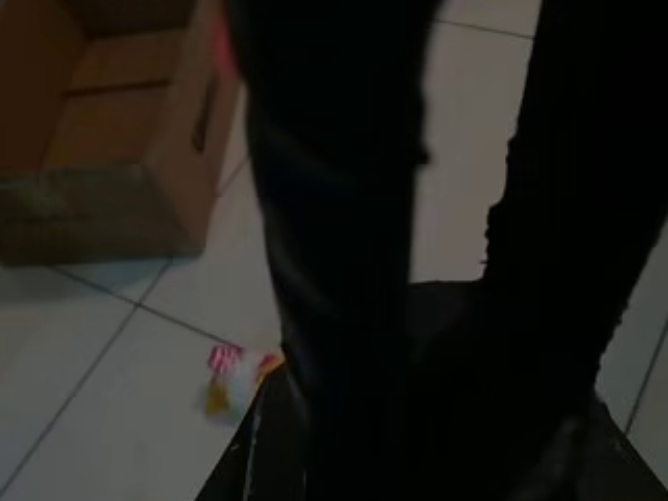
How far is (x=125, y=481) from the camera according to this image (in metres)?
0.90

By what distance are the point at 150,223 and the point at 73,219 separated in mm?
93

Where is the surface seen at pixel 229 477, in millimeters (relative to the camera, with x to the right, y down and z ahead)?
(-10, 21, 77)

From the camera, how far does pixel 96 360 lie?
0.99 m

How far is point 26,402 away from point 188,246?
0.26 m

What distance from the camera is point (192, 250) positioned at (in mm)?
1039

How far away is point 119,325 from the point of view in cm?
101.6

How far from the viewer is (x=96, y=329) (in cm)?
102.0

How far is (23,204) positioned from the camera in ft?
3.21

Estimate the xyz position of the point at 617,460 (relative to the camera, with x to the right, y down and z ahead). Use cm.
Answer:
(2.6, 1.9, 7.8)

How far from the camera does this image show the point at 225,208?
1.08 m

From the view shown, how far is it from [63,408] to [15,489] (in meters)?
0.10

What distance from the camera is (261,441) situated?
8.0cm

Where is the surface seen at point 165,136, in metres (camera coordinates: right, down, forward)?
(-0.191, -0.129, 0.945)

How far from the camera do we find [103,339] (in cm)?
101.0
